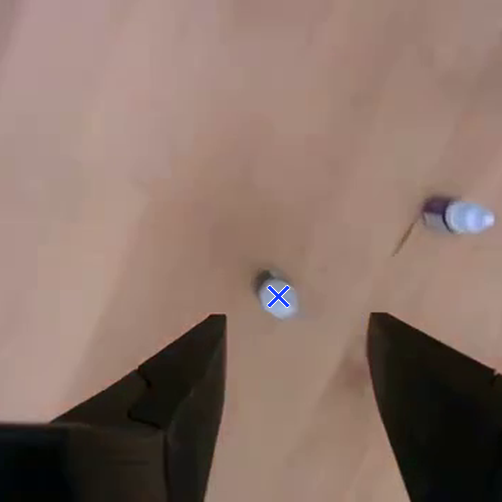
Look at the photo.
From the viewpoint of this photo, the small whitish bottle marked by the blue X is 240 mm away.
